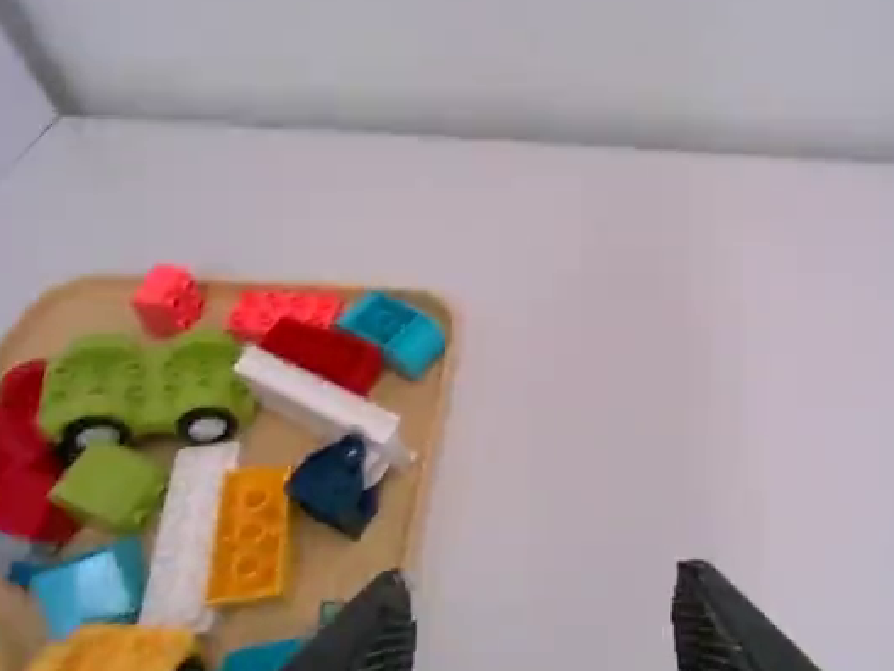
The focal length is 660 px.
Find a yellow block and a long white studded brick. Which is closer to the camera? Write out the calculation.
Yellow block: pixel (249, 556), depth ≈ 29.1 cm
Long white studded brick: pixel (310, 400), depth ≈ 32.1 cm
Depths: 29.1 < 32.1
Closer to the camera: yellow block
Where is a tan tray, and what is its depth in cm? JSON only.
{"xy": [332, 566], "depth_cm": 30.9}
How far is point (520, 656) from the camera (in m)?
0.29
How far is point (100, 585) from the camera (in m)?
0.28
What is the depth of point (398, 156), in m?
0.53
